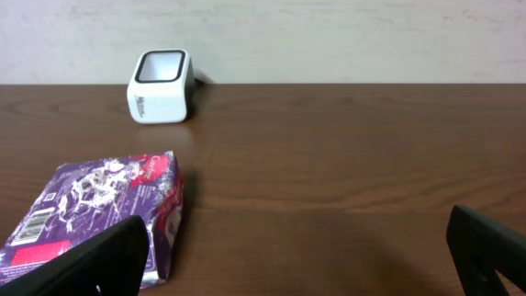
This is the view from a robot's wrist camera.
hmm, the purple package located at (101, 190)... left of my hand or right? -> left
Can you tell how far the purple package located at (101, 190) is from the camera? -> 10.6 inches
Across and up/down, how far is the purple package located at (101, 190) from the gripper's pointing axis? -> 6.8 inches to the left, 3.6 inches down
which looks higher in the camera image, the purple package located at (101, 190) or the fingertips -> the purple package located at (101, 190)
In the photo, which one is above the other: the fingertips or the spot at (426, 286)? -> the fingertips
